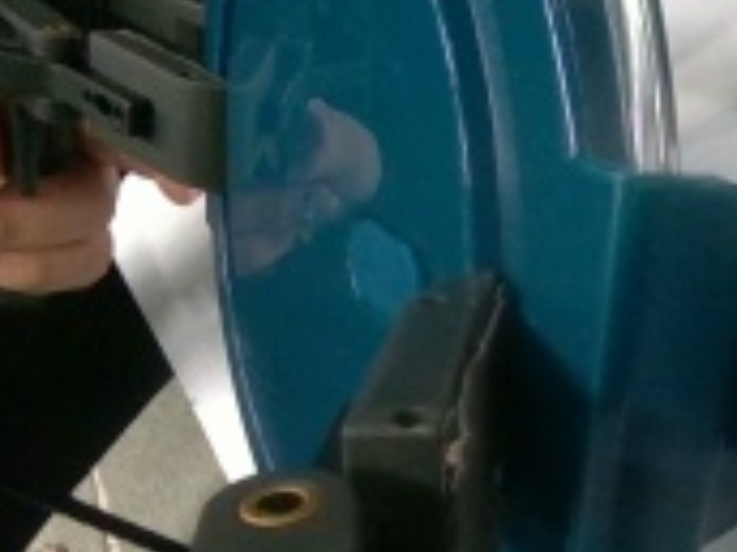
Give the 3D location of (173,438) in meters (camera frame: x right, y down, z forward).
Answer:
(-0.327, 0.285, 1.709)

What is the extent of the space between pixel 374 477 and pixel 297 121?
0.392ft

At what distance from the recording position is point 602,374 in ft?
0.280

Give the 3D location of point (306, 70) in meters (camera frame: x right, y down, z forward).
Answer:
(-0.010, -0.037, 0.175)

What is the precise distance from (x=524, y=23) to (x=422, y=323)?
3.2 cm

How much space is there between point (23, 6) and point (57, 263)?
0.091 meters

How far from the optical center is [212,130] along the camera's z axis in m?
0.205

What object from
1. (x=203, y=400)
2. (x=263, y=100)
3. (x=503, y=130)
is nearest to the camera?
(x=503, y=130)

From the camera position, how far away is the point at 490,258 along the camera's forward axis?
0.354 feet

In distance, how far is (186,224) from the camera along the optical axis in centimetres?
42.2

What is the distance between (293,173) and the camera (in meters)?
0.185

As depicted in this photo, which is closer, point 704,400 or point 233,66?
point 704,400

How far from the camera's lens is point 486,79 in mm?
103

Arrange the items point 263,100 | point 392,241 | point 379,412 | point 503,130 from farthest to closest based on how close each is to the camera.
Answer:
point 263,100, point 392,241, point 503,130, point 379,412

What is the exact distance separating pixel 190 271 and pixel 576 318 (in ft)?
1.047

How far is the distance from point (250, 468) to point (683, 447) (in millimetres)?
211

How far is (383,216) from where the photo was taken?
15.5 cm

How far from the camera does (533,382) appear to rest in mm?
94

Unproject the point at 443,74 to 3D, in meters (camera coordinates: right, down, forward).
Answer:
(0.009, -0.024, 0.112)

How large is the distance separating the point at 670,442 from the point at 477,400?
0.022m

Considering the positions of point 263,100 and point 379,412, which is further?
point 263,100

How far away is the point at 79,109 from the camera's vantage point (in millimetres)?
219

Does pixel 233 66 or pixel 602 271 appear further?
pixel 233 66
